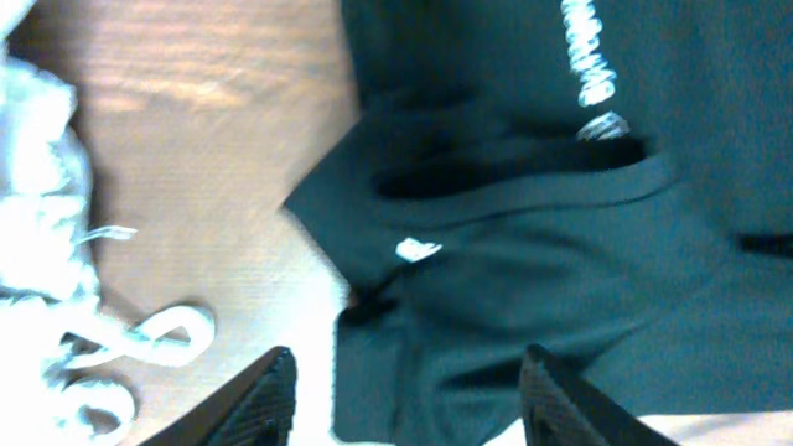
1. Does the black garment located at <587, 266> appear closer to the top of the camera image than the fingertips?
yes
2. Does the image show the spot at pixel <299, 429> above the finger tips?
no
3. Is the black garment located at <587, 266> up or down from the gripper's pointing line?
down
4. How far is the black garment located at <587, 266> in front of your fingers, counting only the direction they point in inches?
4.0 inches
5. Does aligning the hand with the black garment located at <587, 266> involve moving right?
yes
